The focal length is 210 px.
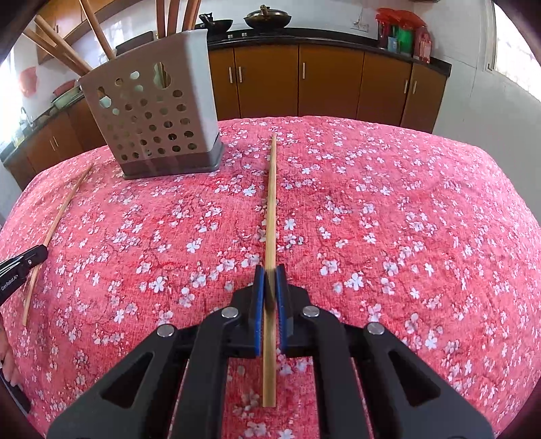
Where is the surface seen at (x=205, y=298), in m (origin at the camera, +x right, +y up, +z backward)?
(-0.041, -0.050, -0.120)

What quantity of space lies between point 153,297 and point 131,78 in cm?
17.9

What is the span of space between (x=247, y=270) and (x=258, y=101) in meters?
1.312

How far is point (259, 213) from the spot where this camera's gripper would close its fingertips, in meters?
0.055

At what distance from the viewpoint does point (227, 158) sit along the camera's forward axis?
22.0cm

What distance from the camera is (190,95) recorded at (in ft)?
0.470

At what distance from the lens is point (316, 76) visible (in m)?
1.044

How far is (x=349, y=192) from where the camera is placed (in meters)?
0.179

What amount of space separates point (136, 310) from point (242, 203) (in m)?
0.119

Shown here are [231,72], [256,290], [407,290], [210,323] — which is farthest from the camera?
[231,72]

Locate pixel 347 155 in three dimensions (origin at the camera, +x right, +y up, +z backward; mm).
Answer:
(89, 74, -221)

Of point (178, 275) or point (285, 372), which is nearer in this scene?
point (285, 372)

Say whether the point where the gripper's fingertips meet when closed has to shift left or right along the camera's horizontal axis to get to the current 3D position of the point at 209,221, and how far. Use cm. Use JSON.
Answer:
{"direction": "left", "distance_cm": 5.0}

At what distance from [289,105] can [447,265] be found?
1.335 meters

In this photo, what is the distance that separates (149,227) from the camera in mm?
158

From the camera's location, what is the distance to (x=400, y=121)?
122.0 cm

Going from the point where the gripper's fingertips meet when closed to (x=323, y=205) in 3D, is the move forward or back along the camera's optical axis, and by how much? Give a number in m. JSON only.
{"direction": "forward", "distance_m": 0.040}

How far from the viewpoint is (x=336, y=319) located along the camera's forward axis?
0.068 metres

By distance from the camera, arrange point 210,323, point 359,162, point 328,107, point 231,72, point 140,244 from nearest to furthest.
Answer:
point 210,323
point 140,244
point 359,162
point 231,72
point 328,107

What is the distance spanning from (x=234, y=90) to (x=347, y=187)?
1250 millimetres

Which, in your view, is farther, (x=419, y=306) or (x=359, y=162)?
(x=359, y=162)

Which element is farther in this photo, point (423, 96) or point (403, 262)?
point (423, 96)

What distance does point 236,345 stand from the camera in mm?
61

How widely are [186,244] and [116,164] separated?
210 millimetres

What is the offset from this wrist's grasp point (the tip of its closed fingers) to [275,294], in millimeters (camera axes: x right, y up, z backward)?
(2, -5, 18)

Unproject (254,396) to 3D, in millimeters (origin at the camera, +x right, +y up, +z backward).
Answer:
(-9, -94, -81)

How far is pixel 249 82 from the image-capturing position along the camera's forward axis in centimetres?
107.7
